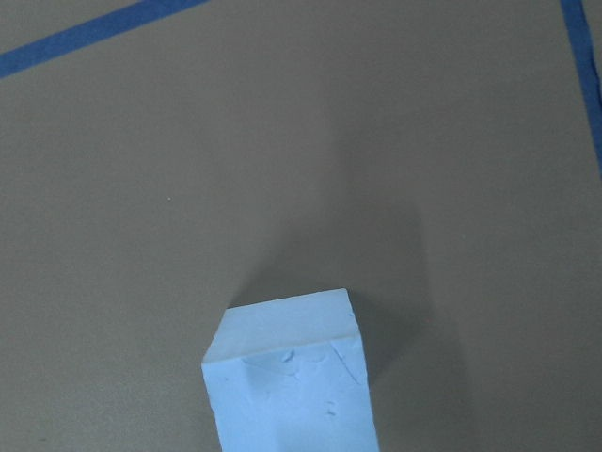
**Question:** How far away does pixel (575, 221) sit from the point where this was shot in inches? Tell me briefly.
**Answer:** Somewhere near 8.5 inches.

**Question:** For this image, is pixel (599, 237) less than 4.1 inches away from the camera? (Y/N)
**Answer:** N.

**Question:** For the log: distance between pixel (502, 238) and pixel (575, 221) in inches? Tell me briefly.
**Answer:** The distance is about 1.4 inches.

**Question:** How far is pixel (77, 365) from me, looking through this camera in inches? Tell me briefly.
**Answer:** Roughly 9.1 inches.

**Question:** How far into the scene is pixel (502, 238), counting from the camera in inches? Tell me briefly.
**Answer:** About 8.5 inches from the camera.

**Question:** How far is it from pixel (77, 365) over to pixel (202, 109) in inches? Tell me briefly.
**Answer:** Close to 5.9 inches.

